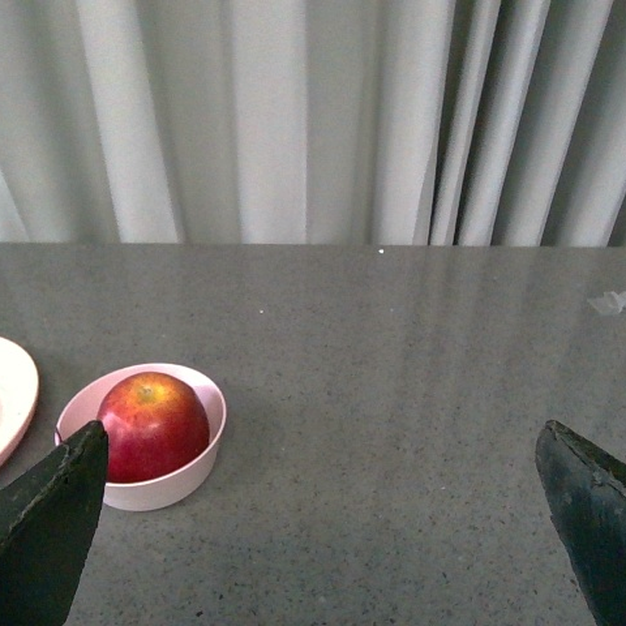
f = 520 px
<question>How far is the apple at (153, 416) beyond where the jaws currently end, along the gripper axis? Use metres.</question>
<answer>0.182 metres</answer>
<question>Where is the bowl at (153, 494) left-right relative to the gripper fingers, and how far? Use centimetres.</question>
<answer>Left: 9.3 centimetres</answer>
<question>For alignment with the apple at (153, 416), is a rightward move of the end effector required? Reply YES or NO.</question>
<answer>NO</answer>
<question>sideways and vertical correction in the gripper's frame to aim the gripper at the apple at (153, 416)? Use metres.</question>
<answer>Left: 0.090 metres, then down: 0.152 metres</answer>
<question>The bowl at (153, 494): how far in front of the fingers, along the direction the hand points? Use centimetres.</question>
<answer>16.5 centimetres</answer>
